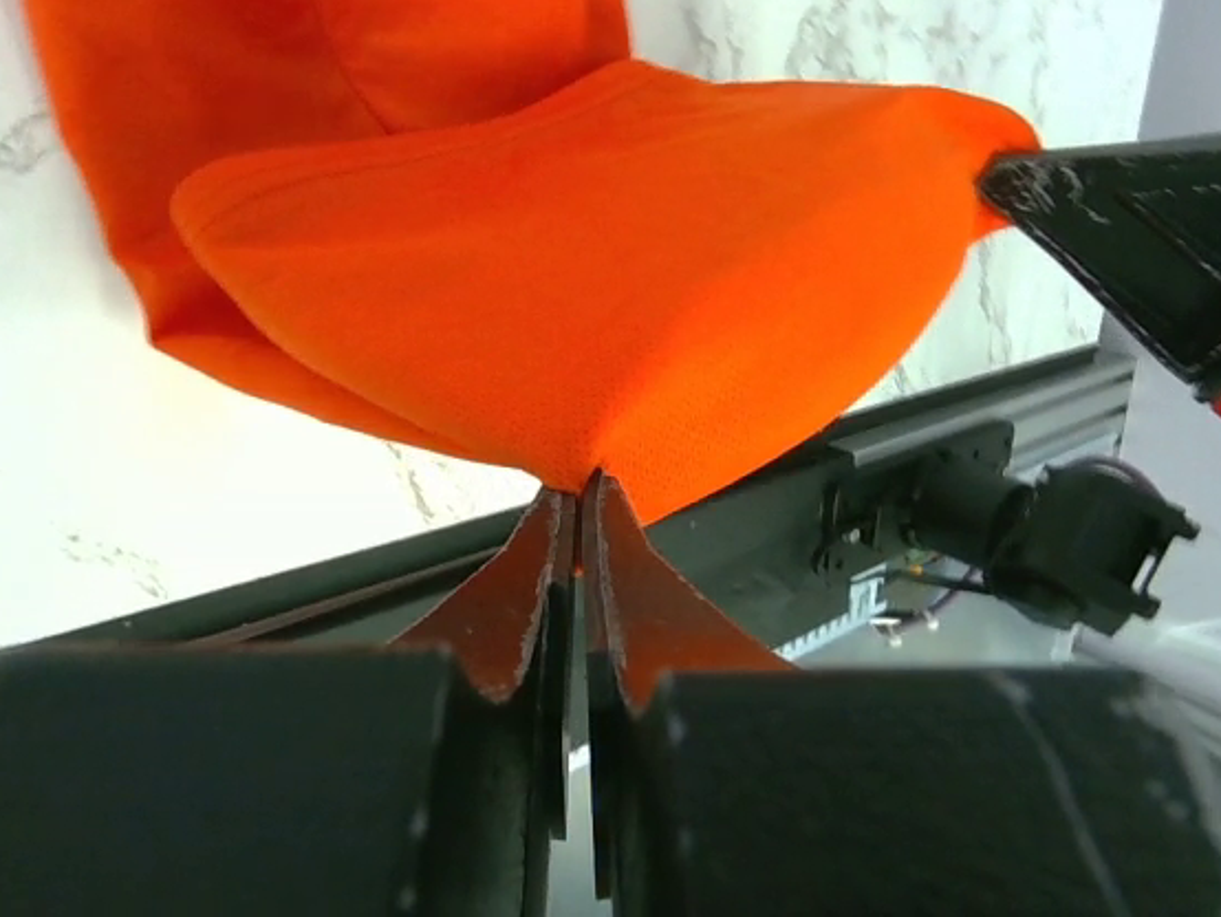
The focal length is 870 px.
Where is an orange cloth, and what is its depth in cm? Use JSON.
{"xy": [642, 272], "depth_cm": 17.7}
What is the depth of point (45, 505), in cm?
27.2
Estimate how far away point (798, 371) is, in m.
0.178
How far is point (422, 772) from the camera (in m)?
0.032
